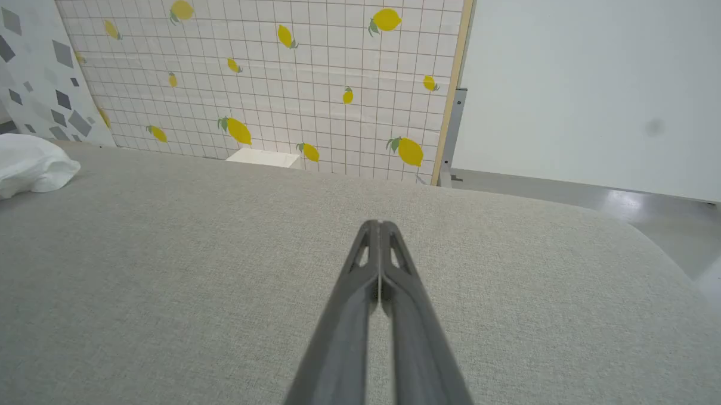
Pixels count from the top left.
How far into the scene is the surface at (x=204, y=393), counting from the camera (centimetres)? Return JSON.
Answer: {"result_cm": 19.5}
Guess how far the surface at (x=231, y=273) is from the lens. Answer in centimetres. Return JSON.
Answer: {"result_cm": 27.8}
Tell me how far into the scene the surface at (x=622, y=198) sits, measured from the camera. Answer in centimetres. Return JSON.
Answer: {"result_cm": 108.7}
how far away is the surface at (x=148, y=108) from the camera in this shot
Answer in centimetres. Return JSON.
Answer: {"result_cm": 106.1}
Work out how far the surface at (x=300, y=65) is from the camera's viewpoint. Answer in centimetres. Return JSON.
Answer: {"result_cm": 86.7}
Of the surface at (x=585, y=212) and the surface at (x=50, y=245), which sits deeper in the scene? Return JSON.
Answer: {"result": "surface at (x=585, y=212)"}
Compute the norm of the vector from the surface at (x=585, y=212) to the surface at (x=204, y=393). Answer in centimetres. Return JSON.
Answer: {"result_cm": 50.2}
